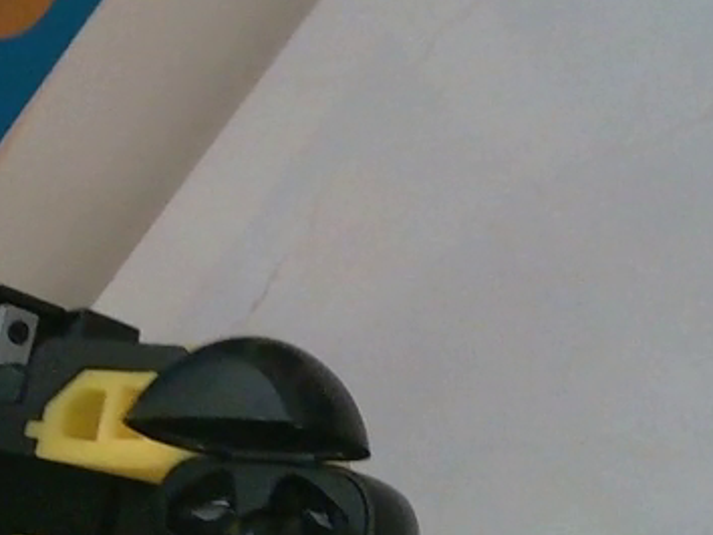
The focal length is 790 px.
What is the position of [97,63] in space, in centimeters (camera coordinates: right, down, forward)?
(-22.6, -17.8, 68.3)

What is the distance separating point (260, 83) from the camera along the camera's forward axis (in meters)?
0.692

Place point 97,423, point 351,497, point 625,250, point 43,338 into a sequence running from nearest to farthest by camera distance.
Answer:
point 351,497
point 97,423
point 43,338
point 625,250

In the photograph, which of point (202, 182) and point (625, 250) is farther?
point (202, 182)

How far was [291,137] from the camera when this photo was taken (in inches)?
24.17

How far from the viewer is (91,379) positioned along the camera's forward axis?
0.527 feet

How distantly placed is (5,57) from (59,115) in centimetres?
6.5

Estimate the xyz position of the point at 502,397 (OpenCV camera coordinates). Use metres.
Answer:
(0.068, 0.062, 0.377)

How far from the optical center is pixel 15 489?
0.551 ft

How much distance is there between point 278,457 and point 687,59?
360 mm

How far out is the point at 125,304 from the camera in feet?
2.124

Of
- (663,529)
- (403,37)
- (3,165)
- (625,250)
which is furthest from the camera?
(3,165)

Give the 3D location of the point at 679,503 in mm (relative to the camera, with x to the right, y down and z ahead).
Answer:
(122, 90, 304)

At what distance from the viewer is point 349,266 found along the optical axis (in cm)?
49.3

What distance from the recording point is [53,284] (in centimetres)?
72.7

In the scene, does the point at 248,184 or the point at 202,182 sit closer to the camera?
the point at 248,184

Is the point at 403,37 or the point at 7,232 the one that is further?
the point at 7,232

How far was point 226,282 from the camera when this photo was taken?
22.45 inches

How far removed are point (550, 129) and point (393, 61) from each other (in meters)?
0.169

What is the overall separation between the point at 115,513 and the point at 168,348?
4.9 cm

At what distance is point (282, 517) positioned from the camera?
4.77 inches

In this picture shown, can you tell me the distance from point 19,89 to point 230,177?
19.8 centimetres

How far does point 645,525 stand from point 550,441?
0.055 m
